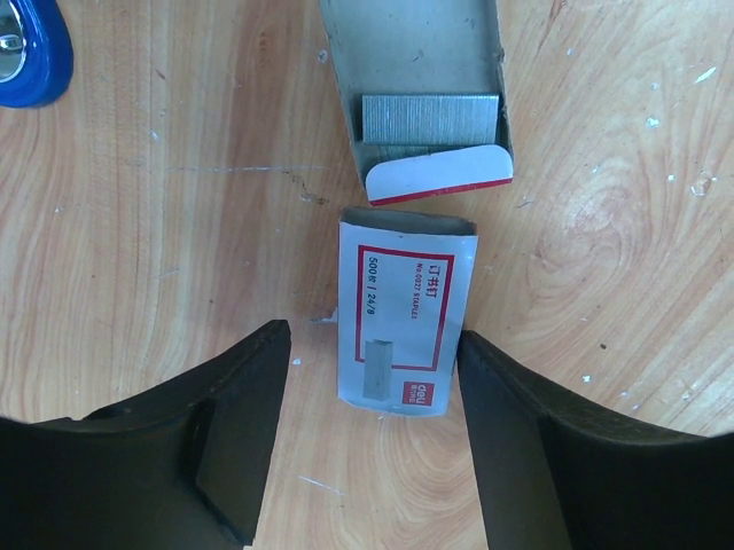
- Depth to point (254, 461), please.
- approx. 10.9cm
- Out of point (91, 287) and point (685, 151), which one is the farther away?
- point (91, 287)
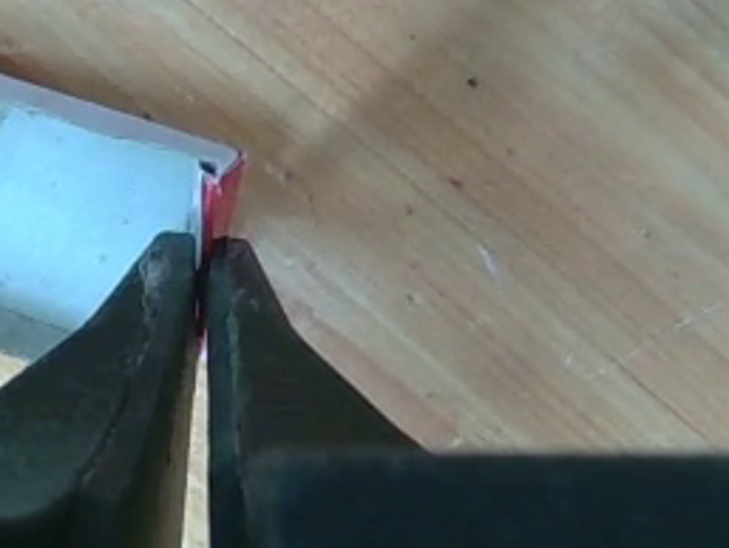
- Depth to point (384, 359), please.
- approx. 17.0cm
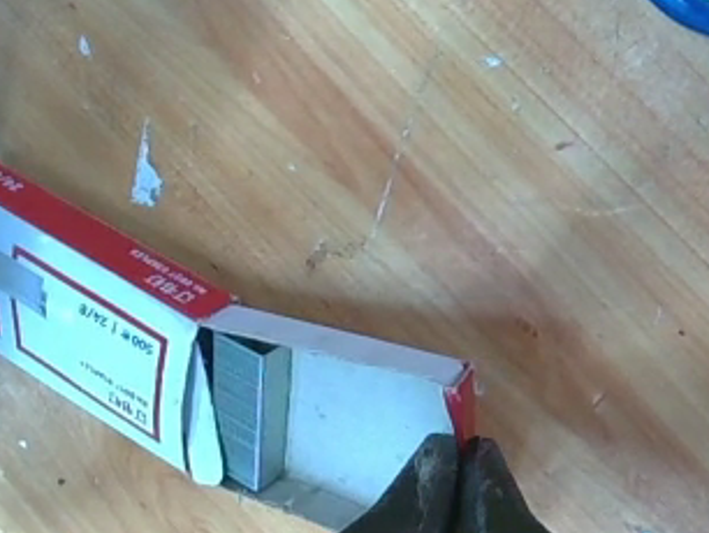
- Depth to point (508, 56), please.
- approx. 14.4cm
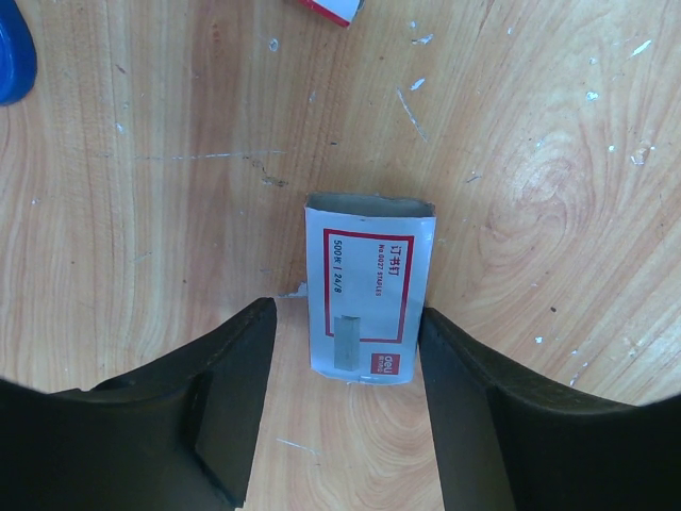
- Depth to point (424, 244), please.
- approx. 12.2cm
